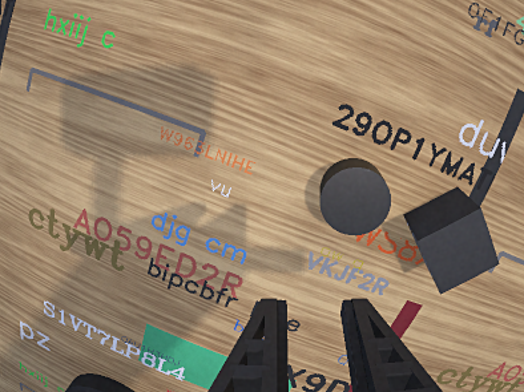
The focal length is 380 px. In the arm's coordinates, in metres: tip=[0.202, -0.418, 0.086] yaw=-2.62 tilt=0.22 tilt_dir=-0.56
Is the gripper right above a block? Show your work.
Block: pixel (452, 238)
Where the gripper would land: (317, 175)
Error right in the image ≈ 0.067 m
Error up in the image ≈ -0.019 m
Image right, in the arm's axes = (cos(yaw), sin(yaw)) = (cos(-2.62), sin(-2.62)) = (-0.867, -0.498)
Image up, in the arm's axes = (-sin(yaw), cos(yaw)) = (0.498, -0.867)
Move = error right · image right + error up · image up = 0.067 · (-0.867, -0.498) + (-0.019) · (0.498, -0.867) = (-0.068, -0.017) m
Target = tip + move = (0.202, -0.418) + (-0.068, -0.017) = (0.134, -0.435) m
Distance to move = √((-0.068)² + (-0.017)²) = 0.070 m
Lined up (within 0.02 m)? 0.070 ≥ 0.02, so no
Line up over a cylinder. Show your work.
Cylinder: pixel (354, 197)
Where the gripper would land: (317, 175)
Error right in the image ≈ 0.019 m
Error up in the image ≈ -0.005 m
Image right, in the arm's axes = (cos(yaw), sin(yaw)) = (cos(-2.62), sin(-2.62)) = (-0.867, -0.498)
Image up, in the arm's axes = (-sin(yaw), cos(yaw)) = (0.498, -0.867)
Move = error right · image right + error up · image up = 0.019 · (-0.867, -0.498) + (-0.005) · (0.498, -0.867) = (-0.019, -0.005) m
Target = tip + move = (0.202, -0.418) + (-0.019, -0.005) = (0.183, -0.423) m
Distance to move = √((-0.019)² + (-0.005)²) = 0.01965 m
Lined up before the move (within 0.02 m)? 0.01965 < 0.02, so yes
